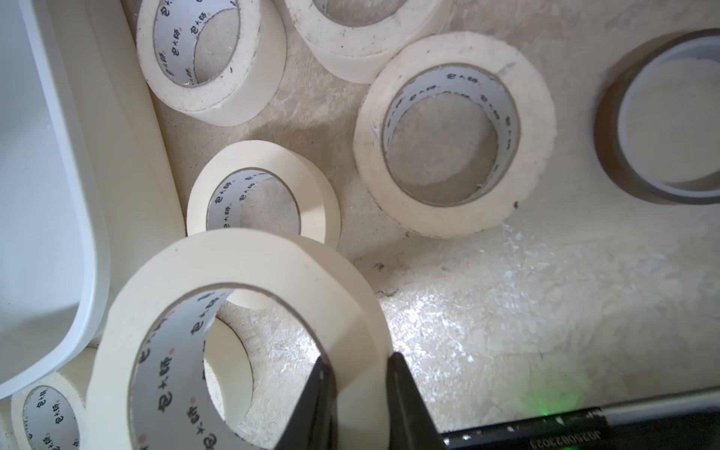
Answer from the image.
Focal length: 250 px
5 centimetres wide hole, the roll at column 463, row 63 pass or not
No
